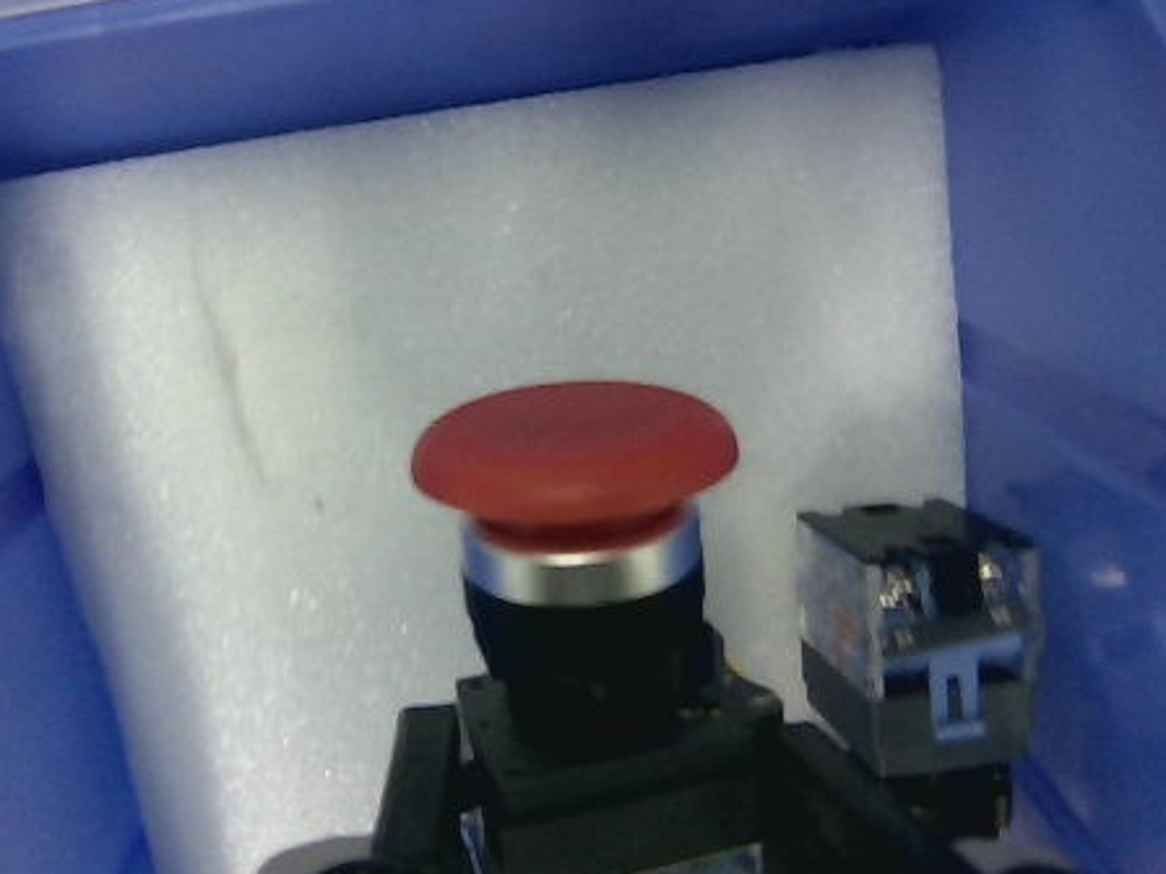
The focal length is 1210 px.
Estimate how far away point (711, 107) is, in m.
0.206
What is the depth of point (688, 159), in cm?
20.8
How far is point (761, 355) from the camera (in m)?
0.217
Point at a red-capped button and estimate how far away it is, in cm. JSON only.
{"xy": [560, 459], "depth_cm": 14.1}
